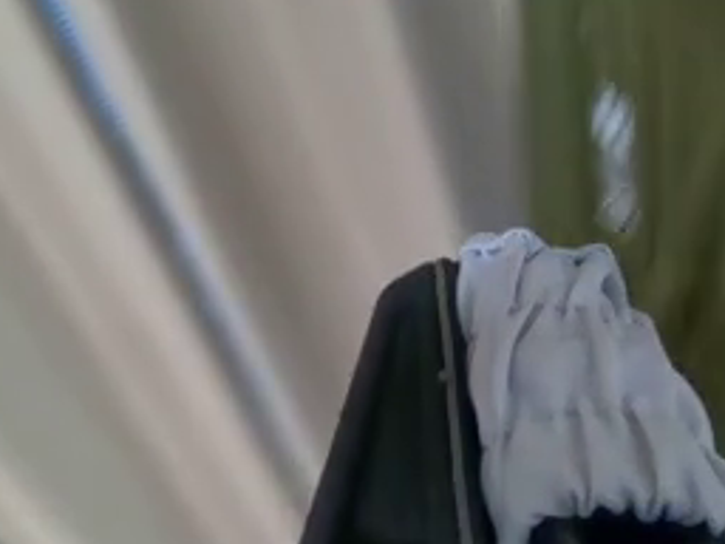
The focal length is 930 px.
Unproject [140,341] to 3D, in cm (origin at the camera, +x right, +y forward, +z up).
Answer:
(-18.9, 79.4, -6.0)

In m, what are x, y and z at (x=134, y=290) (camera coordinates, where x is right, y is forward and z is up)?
(-0.180, 0.741, -0.015)

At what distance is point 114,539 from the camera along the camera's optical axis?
918 mm

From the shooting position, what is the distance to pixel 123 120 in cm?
63.4

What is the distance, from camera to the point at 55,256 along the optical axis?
76.4 centimetres

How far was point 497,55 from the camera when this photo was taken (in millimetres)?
659

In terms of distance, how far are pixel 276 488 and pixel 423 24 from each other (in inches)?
18.10

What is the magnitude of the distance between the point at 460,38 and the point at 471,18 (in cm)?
1.5

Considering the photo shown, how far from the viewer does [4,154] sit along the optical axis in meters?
0.697

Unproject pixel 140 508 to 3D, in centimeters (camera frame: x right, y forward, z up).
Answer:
(-22.4, 92.7, -24.0)

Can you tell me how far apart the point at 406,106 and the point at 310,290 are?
0.609 feet

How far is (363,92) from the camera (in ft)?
2.177

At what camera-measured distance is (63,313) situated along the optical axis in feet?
2.632

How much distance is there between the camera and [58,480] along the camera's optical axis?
847mm

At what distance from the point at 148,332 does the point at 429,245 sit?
246 millimetres

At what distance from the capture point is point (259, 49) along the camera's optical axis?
25.79 inches

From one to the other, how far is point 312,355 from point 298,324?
39 millimetres
